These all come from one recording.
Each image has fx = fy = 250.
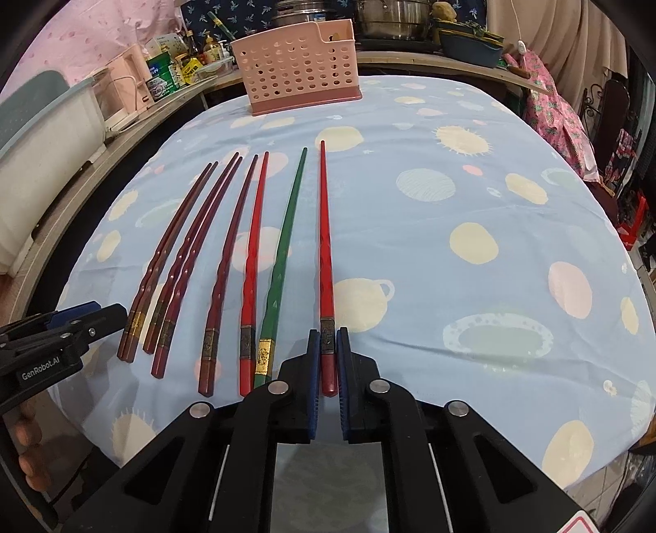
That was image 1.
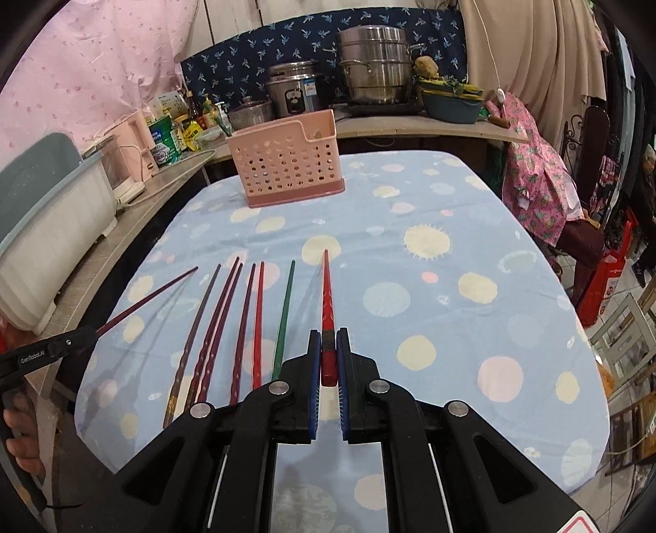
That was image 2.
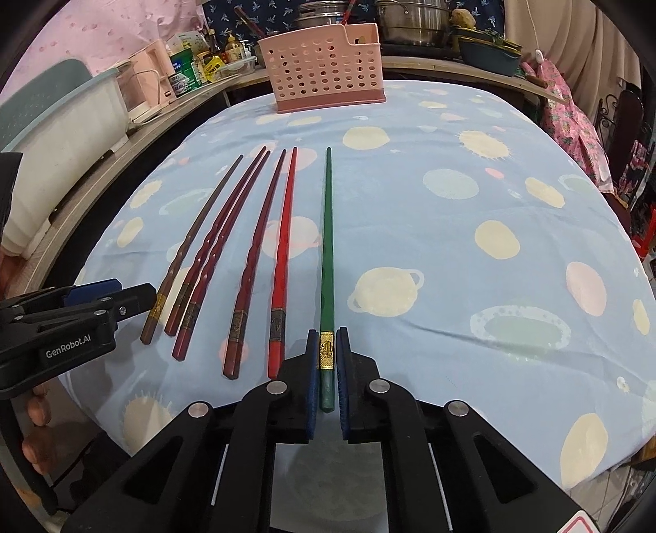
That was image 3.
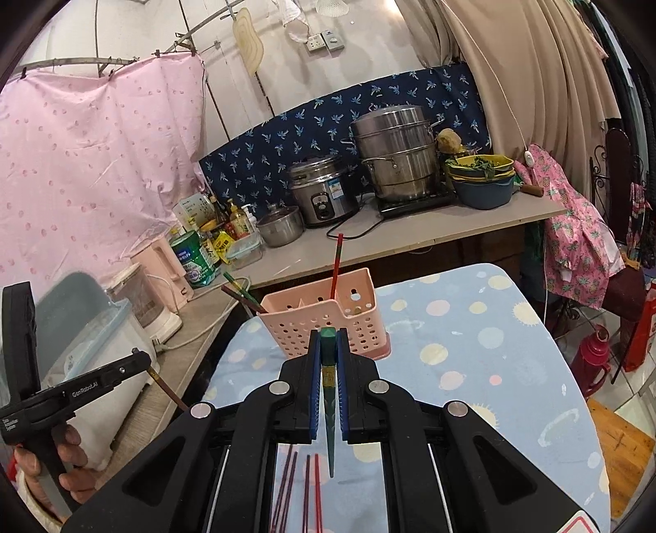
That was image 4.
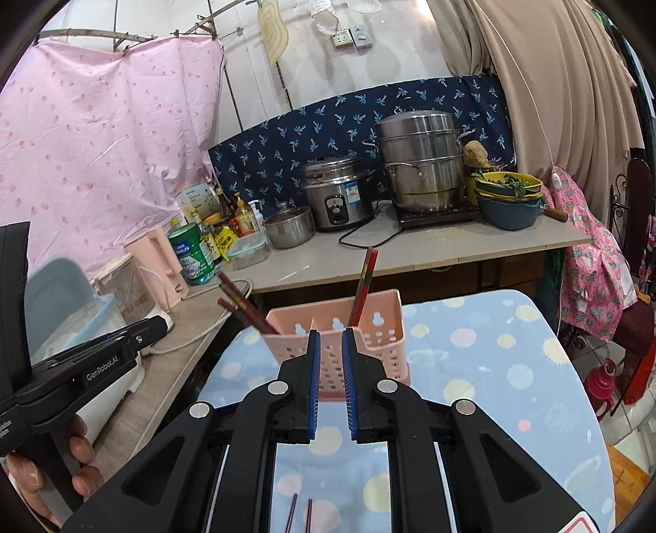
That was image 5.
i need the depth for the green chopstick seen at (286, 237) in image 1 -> Depth: 17.1 centimetres.
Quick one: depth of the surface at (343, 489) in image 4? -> The depth is 23.7 centimetres.
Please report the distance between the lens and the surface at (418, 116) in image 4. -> That's 67.0 centimetres.
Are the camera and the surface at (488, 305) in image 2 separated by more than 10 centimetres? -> Yep
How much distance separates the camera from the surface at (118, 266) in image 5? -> Depth: 46.3 centimetres.
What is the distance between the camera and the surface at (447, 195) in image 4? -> The depth is 77.5 centimetres.
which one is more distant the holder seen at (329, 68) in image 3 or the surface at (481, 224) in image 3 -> The holder seen at (329, 68) in image 3 is the farther one.
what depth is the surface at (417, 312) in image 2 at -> Depth: 24.0 centimetres.
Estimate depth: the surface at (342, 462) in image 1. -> 9.2 centimetres, roughly.
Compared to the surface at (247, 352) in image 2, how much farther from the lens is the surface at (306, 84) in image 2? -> My estimate is 53.8 centimetres.
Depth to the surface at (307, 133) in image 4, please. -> It's roughly 104.1 centimetres from the lens.
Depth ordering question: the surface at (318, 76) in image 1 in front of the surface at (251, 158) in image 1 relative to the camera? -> Nope
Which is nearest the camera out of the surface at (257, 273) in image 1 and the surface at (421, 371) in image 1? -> Closer: the surface at (421, 371) in image 1
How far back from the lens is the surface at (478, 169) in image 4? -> 59.7 centimetres from the camera.
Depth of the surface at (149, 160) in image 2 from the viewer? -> The camera is 62.9 centimetres from the surface at (149, 160) in image 2.
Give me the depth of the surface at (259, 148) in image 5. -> 106.2 centimetres.
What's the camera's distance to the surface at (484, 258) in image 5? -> The camera is 55.4 centimetres from the surface at (484, 258) in image 5.
